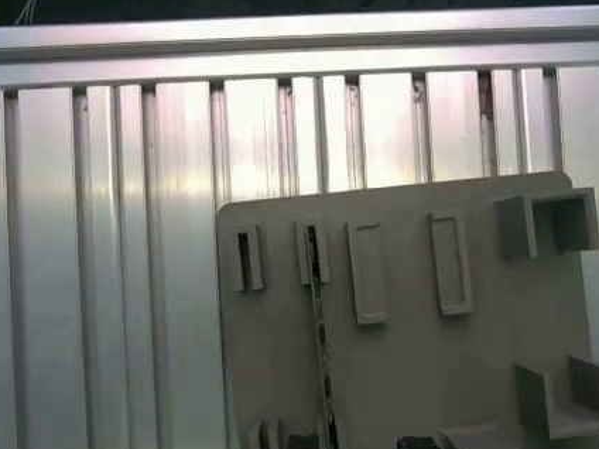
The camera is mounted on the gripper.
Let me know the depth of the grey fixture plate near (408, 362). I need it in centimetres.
31.4 centimetres.

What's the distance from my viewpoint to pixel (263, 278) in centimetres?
30.6 centimetres.

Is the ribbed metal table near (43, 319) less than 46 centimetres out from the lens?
Yes.

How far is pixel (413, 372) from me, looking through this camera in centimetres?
31.4 centimetres.

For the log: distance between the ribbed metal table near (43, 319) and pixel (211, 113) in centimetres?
15.4 centimetres.

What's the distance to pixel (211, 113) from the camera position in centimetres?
33.3 centimetres.

